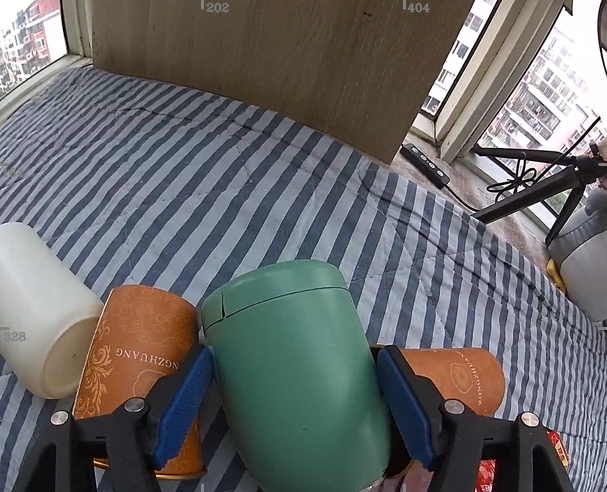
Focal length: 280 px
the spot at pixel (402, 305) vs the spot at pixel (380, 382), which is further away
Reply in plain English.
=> Farther: the spot at pixel (402, 305)
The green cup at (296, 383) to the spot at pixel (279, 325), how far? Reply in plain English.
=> Best guess: 0.9 inches.
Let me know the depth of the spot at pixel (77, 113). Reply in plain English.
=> About 9.8 inches.
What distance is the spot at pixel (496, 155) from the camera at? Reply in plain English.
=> I'd estimate 12.0 inches.
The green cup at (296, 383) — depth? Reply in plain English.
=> 3.7 inches.
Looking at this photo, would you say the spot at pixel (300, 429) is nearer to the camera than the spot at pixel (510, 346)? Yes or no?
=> yes
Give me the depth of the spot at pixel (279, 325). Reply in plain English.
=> Roughly 4.0 inches from the viewpoint.
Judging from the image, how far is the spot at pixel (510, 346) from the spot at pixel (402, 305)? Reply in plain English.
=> That's roughly 5.1 inches.
